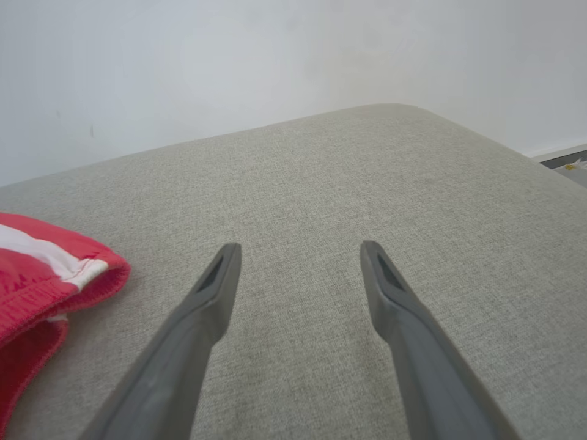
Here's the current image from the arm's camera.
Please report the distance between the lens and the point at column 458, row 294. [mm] ~152 millimetres.
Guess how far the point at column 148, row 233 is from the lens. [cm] ~21.8 centimetres.
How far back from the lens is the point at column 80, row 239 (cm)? ~18.1 centimetres.
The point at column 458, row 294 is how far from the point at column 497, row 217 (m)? ~0.081 metres.
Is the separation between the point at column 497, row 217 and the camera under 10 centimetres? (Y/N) N.
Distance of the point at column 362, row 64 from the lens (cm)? ~55.7 centimetres.
